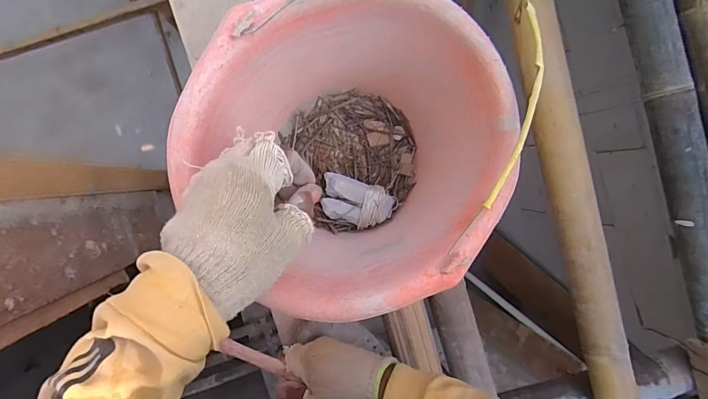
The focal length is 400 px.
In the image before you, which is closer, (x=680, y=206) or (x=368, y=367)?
(x=368, y=367)

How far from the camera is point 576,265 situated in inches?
22.95

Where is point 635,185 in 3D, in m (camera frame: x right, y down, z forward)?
(0.863, -0.044, 1.235)

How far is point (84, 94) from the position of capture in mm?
2090

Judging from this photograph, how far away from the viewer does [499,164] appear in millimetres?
342

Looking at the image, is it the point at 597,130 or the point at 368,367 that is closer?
the point at 368,367

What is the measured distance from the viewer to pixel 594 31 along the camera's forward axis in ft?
4.014

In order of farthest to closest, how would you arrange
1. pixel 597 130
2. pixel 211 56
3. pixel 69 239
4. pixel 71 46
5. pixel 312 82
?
pixel 71 46
pixel 597 130
pixel 69 239
pixel 312 82
pixel 211 56

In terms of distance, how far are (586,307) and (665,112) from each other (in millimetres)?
308

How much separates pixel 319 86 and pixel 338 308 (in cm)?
28.6

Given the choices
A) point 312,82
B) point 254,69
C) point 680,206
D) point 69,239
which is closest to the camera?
point 254,69

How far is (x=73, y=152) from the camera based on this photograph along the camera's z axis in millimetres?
2106

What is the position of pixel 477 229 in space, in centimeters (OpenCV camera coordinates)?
(10.5, 2.6, 34.4)

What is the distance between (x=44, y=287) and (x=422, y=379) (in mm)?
451

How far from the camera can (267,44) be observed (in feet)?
1.160

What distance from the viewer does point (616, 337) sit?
1.898 ft

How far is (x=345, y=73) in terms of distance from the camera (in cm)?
49.9

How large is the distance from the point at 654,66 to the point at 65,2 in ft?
8.362

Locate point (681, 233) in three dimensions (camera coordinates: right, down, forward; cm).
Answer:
(50.3, 5.2, 61.8)

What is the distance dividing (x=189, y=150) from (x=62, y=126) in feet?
7.414

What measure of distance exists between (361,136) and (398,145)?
5.0 centimetres

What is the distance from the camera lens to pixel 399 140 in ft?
1.719

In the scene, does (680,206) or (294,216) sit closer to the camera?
(294,216)
